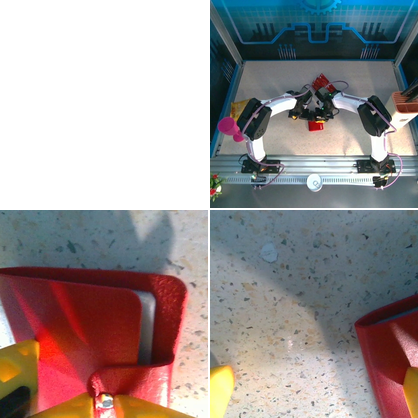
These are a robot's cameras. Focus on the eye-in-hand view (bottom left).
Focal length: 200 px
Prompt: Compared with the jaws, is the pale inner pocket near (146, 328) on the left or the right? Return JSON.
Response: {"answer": "right"}

